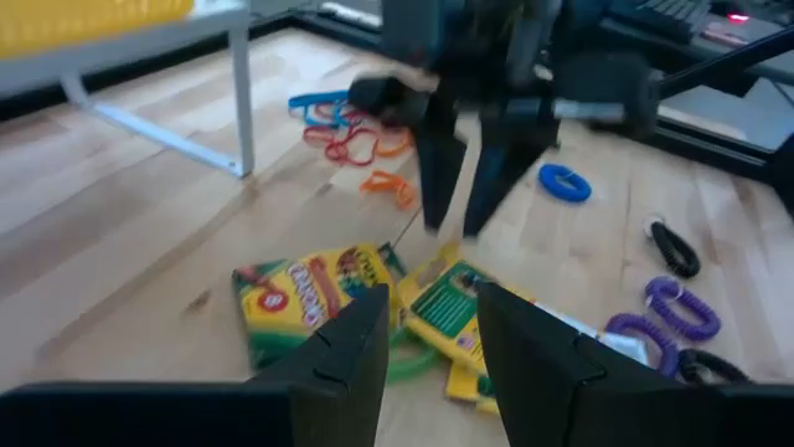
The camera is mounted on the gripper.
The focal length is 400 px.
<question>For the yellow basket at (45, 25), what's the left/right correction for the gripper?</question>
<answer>16.8 cm to the left</answer>
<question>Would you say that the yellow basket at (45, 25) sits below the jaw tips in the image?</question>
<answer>no</answer>
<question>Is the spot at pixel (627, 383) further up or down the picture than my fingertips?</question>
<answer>down</answer>
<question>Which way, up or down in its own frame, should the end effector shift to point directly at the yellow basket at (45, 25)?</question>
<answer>up</answer>
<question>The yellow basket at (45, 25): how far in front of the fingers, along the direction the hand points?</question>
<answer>approximately 9.9 cm</answer>
